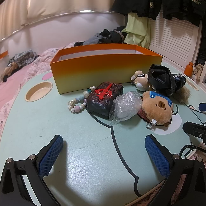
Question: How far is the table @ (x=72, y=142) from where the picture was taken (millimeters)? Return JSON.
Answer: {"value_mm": 109}

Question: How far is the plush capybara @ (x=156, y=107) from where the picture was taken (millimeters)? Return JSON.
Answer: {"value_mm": 114}

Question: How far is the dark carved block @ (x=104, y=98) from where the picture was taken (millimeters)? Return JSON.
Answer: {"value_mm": 127}

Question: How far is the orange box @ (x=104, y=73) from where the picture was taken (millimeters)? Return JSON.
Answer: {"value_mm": 174}

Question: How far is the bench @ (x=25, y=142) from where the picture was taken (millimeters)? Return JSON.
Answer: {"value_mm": 101}

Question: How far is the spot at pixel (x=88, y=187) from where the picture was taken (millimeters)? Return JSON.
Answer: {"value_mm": 70}

